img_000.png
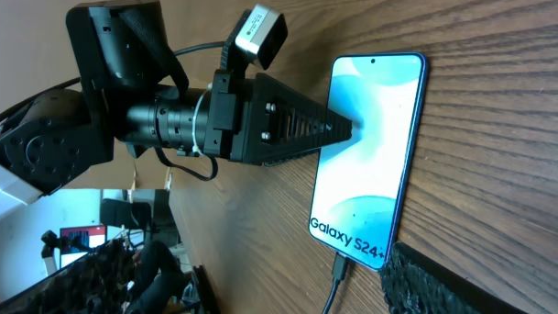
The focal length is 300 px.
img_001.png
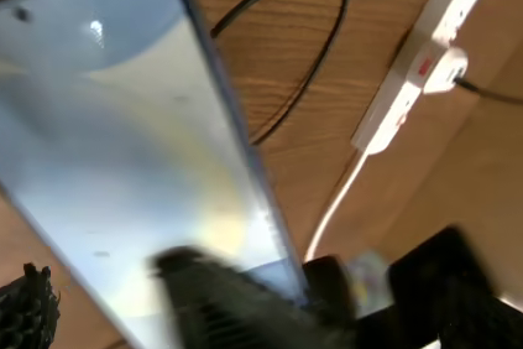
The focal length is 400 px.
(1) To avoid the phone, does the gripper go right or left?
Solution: Right
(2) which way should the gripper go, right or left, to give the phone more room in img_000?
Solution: Left
